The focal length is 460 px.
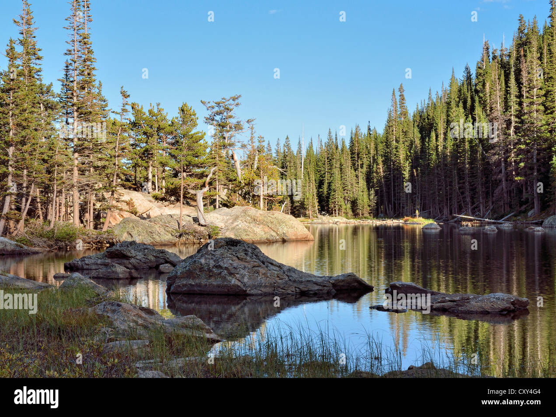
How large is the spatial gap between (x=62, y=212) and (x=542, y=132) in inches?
2620

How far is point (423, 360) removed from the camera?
31.6ft

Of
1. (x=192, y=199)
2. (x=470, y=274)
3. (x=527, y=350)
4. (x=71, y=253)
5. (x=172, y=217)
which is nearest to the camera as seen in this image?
(x=527, y=350)

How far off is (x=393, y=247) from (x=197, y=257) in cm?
2264

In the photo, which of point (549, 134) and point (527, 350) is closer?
point (527, 350)

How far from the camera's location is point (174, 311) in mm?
15674

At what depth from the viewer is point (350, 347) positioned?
11.0 m

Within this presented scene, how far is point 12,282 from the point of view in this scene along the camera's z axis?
55.6ft

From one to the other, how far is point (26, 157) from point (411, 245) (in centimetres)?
3392

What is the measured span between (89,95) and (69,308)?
3848 centimetres

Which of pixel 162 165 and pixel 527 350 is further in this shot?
pixel 162 165

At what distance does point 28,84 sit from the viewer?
41311 mm

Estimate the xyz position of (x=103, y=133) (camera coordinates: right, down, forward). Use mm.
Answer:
(-17797, -7622, 46380)

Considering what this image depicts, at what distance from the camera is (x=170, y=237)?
149ft

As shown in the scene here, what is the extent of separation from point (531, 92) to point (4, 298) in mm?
84489

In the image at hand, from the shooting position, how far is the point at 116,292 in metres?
16.1

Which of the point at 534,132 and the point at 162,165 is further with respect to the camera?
the point at 534,132

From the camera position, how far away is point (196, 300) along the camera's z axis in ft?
59.0

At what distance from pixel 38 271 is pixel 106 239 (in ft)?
56.0

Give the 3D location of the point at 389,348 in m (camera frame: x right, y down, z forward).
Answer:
(2.63, 3.29, 10.74)

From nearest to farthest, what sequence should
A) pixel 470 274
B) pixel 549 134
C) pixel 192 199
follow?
pixel 470 274 → pixel 192 199 → pixel 549 134

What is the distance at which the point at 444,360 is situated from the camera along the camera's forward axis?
9.68 m

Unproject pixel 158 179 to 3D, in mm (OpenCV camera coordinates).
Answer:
(-18183, -4377, 69349)
